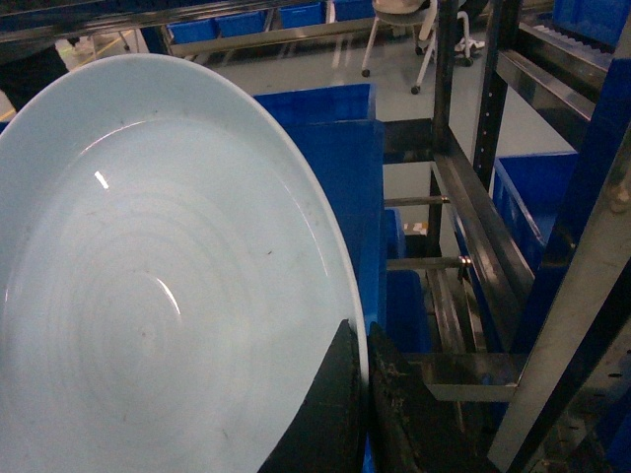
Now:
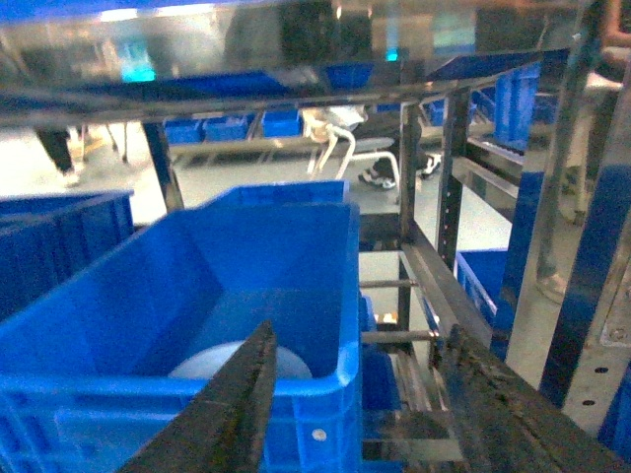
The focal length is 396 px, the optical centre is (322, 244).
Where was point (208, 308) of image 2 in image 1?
hidden
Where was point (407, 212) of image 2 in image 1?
[441, 117]
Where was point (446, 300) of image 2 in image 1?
[479, 220]
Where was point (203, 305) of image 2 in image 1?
hidden
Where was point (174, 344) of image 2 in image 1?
hidden
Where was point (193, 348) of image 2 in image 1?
hidden
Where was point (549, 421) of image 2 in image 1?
on the gripper
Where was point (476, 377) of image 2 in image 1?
on the gripper
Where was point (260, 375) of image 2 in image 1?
on the gripper
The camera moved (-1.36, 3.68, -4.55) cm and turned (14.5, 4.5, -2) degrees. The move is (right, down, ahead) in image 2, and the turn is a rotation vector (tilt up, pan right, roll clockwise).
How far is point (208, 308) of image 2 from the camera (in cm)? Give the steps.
In image 1: hidden, so can't triangulate
Estimated depth ≈ 69.6 cm
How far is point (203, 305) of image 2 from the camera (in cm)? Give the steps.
In image 1: hidden, so can't triangulate
Estimated depth ≈ 70.5 cm
